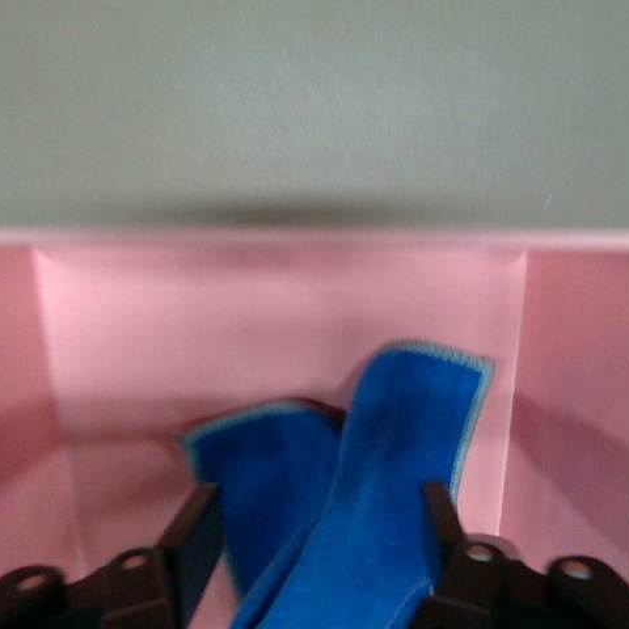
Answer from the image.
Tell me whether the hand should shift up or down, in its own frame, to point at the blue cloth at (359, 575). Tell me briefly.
Move the gripper down.
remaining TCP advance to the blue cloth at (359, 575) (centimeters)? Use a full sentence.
Ignoring sideways offset, the blue cloth at (359, 575) is ahead of the fingertips along the approach axis by 1.5 centimeters.
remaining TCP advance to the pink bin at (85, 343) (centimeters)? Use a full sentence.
Ignoring sideways offset, the pink bin at (85, 343) is ahead of the fingertips along the approach axis by 7.9 centimeters.
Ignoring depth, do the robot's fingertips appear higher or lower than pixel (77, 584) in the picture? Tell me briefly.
In the picture, the robot's fingertips appear higher than pixel (77, 584).
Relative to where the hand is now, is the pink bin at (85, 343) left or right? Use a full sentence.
Relative to the gripper, the pink bin at (85, 343) is on the left.
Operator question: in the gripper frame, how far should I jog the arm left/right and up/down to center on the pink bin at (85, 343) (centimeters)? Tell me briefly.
The gripper should go 11.5 centimeters left and 3.8 centimeters up.
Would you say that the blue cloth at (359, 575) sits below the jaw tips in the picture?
Yes.
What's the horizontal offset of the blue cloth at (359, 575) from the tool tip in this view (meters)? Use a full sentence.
Taken left-right from the claw, the blue cloth at (359, 575) is located 0.012 meters right.
